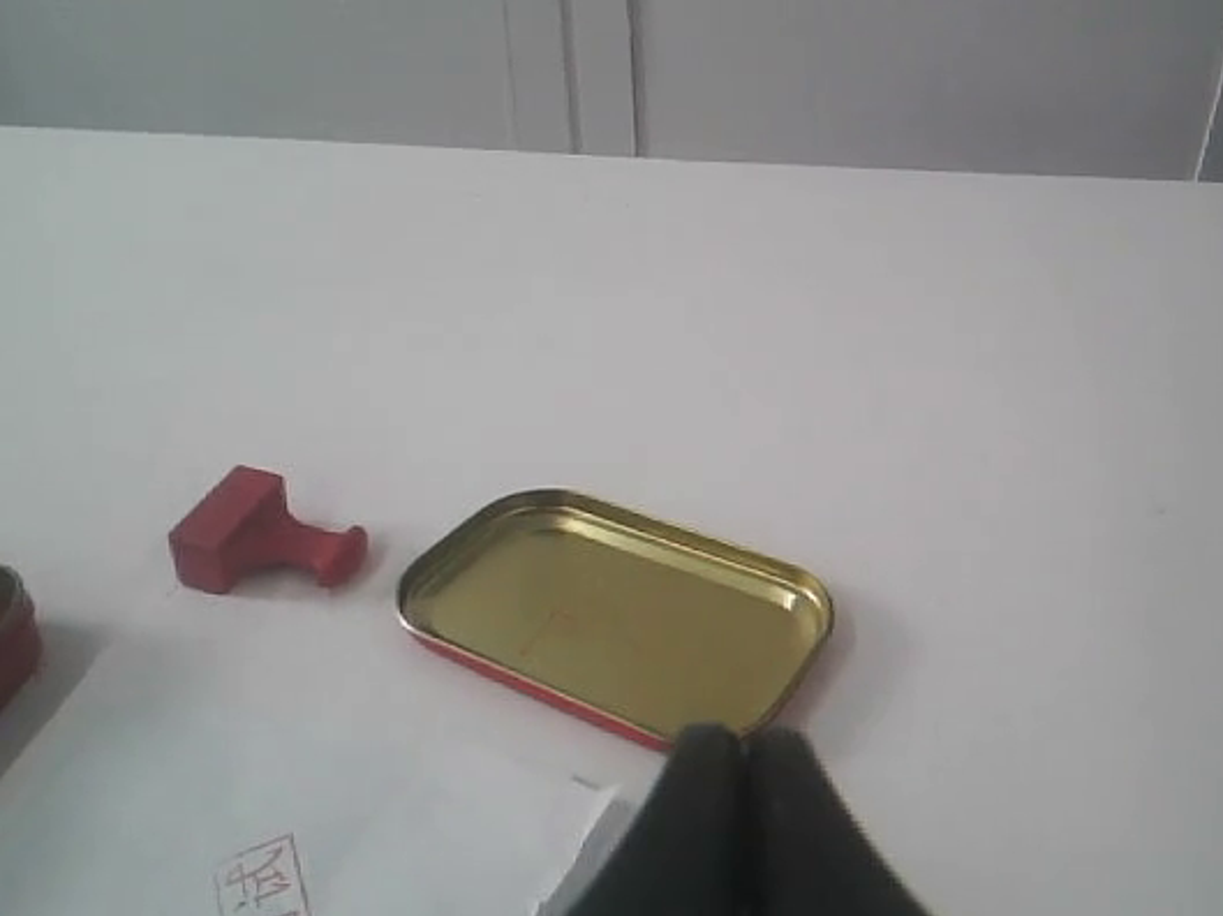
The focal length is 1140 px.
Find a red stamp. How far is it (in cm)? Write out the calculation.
Pixel: (260, 530)
Edges: (265, 469), (269, 571)
Size in the image = sqrt((269 - 265)^2 + (571 - 469)^2) = 102 px
Physical size: about 3.5 cm
Distance from the camera = focal length * physical size / size in the image = 1140 * 3.5 / 102 = 39.1 cm
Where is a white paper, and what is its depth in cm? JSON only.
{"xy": [278, 914], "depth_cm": 28.3}
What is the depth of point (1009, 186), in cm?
67.2
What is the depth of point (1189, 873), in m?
0.297
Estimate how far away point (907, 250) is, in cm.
60.2
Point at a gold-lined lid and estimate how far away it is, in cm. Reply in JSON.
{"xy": [613, 614], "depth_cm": 36.8}
